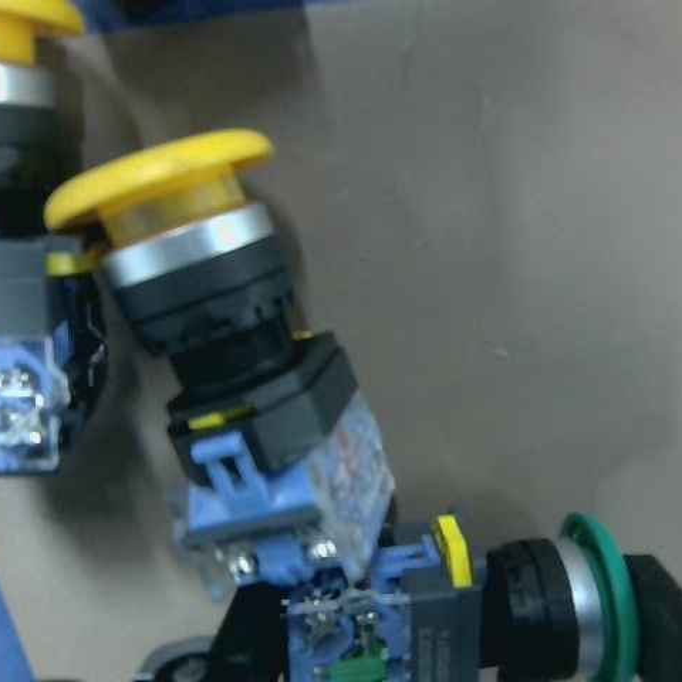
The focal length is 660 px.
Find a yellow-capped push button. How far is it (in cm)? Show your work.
Pixel: (171, 185)
Edges: (49, 228), (272, 150)
Size in the image = √((272 − 49)² + (228 − 150)²) = 236 px
True size ≈ 3.7 cm
Distance from the camera = focal length × true size / size in the image = 660 × 3.7 / 236 = 10.3 cm
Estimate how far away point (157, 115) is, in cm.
12.7
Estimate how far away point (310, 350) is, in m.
0.122
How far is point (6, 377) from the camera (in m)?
0.106
